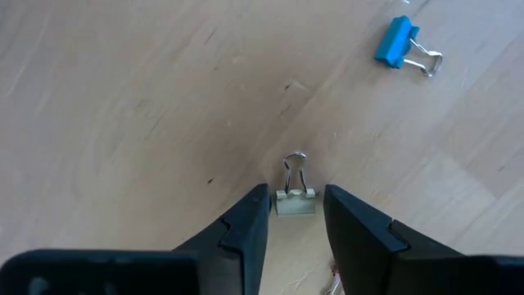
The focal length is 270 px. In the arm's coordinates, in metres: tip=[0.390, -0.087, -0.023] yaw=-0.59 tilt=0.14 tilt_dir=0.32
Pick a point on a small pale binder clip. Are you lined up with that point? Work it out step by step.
Small pale binder clip: at (295, 197)
Where the gripper would land: (289, 196)
Gap right in the image ≈ 0.001 m
Gap up in the image ≈ 0.004 m
Image right, in the arm's axes = (cos(yaw), sin(yaw)) = (cos(-0.59), sin(-0.59)) = (0.831, -0.556)
Image up, in the arm's axes = (-sin(yaw), cos(yaw)) = (0.556, 0.831)
Move = gap right · image right + gap up · image up = 0.001 · (0.831, -0.556) + 0.004 · (0.556, 0.831) = (0.003, 0.003) m
Target = tip + move = (0.390, -0.087) + (0.003, 0.003) = (0.393, -0.084) m
Distance to move = √(0.003² + 0.003²) = 0.004 m
Lined up (within 0.02 m)? 0.004 < 0.02, so yes
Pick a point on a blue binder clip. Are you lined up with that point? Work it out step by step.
Blue binder clip: at (396, 43)
Where the gripper would land: (289, 196)
Gap right in the image ≈ 0.032 m
Gap up in the image ≈ 0.057 m
Image right, in the arm's axes = (cos(yaw), sin(yaw)) = (cos(-0.59), sin(-0.59)) = (0.831, -0.556)
Image up, in the arm's axes = (-sin(yaw), cos(yaw)) = (0.556, 0.831)
Move = gap right · image right + gap up · image up = 0.032 · (0.831, -0.556) + 0.057 · (0.556, 0.831) = (0.058, 0.030) m
Target = tip + move = (0.390, -0.087) + (0.058, 0.030) = (0.448, -0.057) m
Distance to move = √(0.058² + 0.030²) = 0.065 m
Lined up (within 0.02 m)? 0.065 ≥ 0.02, so no
